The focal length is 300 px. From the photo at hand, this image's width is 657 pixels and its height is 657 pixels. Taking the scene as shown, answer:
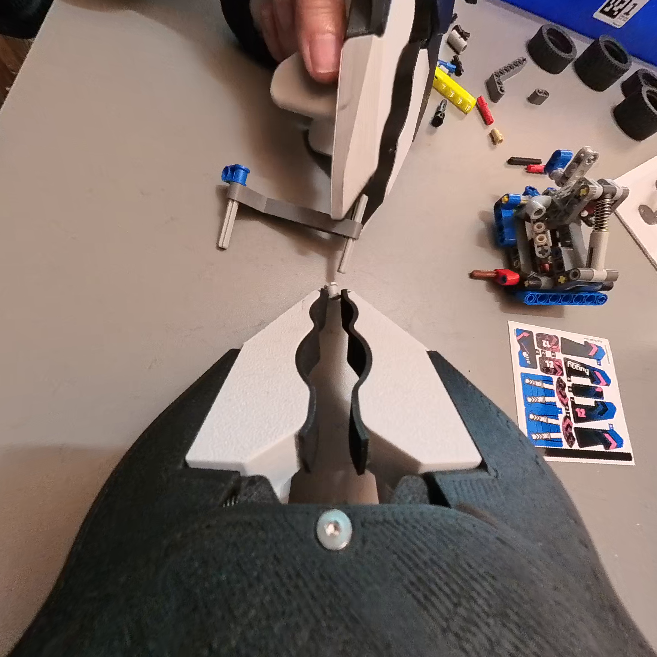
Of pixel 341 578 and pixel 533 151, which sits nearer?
pixel 341 578

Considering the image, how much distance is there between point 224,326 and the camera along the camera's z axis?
14.0cm

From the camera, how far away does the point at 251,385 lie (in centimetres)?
8.2

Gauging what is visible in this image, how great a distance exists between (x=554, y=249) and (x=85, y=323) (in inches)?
9.43

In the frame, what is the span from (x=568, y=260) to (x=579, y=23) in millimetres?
336

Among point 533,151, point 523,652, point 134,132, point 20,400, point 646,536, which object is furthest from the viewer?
point 533,151

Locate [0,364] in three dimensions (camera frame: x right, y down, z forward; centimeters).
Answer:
(-12.2, 1.3, 11.5)

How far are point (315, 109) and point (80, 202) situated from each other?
113mm

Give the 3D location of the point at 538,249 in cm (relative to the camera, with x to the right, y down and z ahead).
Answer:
(12.8, -4.9, 18.1)

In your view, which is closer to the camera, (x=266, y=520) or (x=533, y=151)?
(x=266, y=520)

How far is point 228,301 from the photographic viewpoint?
14.3 cm

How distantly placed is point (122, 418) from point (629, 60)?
1.621 ft

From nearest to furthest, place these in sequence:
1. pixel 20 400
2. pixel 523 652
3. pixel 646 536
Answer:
pixel 523 652
pixel 20 400
pixel 646 536

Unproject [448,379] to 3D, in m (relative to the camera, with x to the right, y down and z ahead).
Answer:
(0.033, 0.014, 0.084)

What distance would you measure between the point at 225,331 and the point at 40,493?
0.083 m

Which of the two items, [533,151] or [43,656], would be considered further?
[533,151]

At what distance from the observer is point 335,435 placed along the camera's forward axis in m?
0.141

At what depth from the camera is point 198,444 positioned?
0.223 ft

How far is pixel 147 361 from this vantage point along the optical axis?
12.8 cm

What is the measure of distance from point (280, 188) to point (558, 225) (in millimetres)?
170

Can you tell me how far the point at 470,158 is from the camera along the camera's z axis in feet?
0.703

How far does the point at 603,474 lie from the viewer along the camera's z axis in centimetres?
17.7

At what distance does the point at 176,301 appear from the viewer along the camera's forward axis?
137 mm
